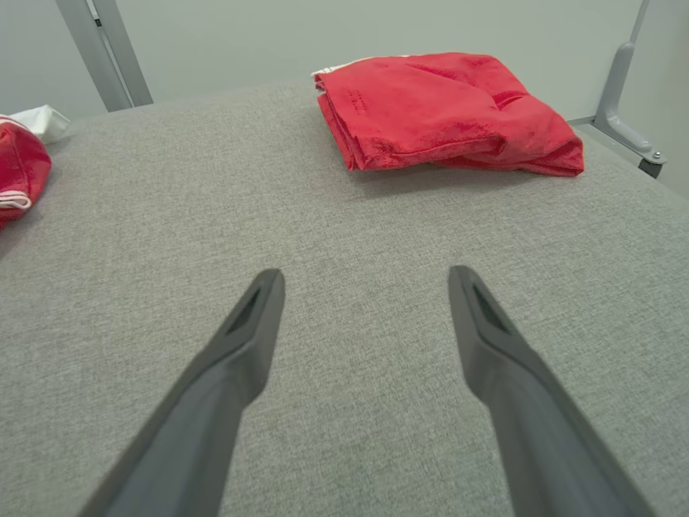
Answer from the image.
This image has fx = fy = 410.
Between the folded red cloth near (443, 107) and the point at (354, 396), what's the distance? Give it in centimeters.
Roughly 18.0 cm.
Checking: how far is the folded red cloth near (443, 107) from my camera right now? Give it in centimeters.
Maybe 24.9 cm.
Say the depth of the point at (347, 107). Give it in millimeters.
It's 253 mm away.
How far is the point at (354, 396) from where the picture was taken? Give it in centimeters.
Somewhere near 16.9 cm.
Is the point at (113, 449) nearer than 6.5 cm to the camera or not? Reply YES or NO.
NO
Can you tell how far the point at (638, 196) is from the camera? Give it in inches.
The point at (638, 196) sits about 10.4 in away.
